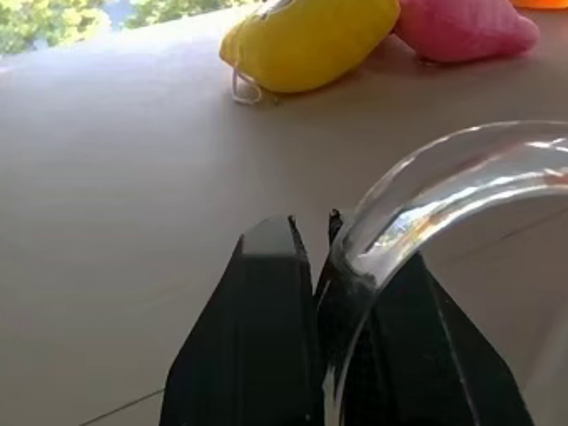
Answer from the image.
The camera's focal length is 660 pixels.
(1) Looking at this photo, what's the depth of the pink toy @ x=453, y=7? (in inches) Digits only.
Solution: 16.0
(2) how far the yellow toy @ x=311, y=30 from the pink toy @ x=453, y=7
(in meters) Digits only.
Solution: 0.090
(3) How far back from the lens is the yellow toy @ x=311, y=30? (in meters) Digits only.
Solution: 0.393
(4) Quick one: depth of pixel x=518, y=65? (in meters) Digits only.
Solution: 0.436
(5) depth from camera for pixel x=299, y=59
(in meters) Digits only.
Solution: 0.396
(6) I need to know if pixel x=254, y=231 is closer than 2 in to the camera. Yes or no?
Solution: no
